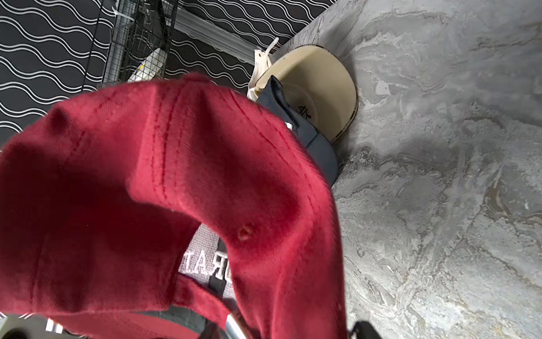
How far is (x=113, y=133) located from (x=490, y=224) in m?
0.31

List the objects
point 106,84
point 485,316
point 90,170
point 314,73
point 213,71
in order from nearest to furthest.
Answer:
point 90,170, point 485,316, point 314,73, point 106,84, point 213,71

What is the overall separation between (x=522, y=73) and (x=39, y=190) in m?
0.38

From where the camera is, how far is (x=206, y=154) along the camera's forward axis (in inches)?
4.05

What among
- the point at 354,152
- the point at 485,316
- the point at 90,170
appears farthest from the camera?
the point at 354,152

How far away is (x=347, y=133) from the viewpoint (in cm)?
46.0

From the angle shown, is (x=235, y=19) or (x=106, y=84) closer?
(x=106, y=84)

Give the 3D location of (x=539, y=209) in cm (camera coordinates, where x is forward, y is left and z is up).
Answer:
(21.5, -23.3, -3.2)

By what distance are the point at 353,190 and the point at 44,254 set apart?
374 millimetres

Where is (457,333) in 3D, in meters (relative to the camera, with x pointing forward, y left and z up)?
(0.249, -0.187, -0.153)

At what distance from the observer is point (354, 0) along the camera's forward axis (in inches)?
20.81

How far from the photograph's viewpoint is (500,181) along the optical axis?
24.5cm

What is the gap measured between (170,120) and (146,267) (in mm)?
77

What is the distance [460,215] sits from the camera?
10.66 inches

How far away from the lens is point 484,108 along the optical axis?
0.27 meters

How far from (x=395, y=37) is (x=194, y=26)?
60.2 cm

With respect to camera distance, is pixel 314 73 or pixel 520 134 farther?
pixel 314 73

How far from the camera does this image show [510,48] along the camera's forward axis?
0.863 feet

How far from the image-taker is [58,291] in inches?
4.93

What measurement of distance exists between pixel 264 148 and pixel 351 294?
1.149 ft

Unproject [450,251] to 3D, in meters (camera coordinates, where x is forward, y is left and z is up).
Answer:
(0.272, -0.193, -0.082)

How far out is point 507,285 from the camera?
22.3cm

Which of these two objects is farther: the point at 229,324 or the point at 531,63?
the point at 531,63
